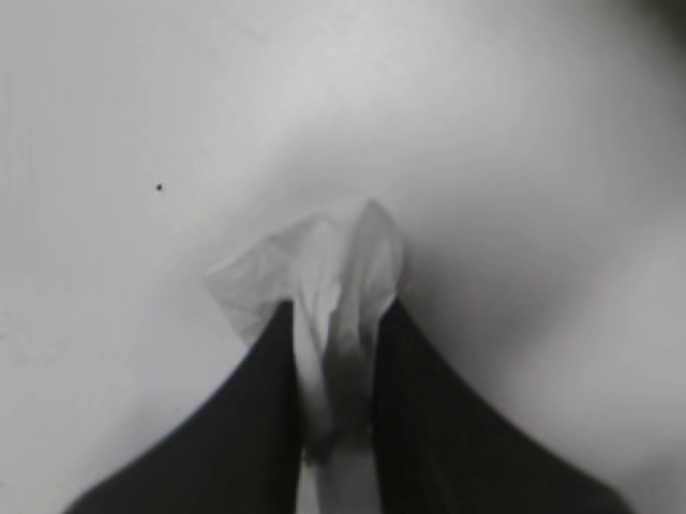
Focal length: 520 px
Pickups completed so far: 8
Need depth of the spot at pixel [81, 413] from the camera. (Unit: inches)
~5.3 inches

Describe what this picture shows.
A dark two-fingered gripper holds a crumpled piece of thin white material over a plain, pale surface with a small dark speck on it.

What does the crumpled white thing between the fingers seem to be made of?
It looks like thin paper or tissue.

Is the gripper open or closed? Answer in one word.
Closed

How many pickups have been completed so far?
8 pickups

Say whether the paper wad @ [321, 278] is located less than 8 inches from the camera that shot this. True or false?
true

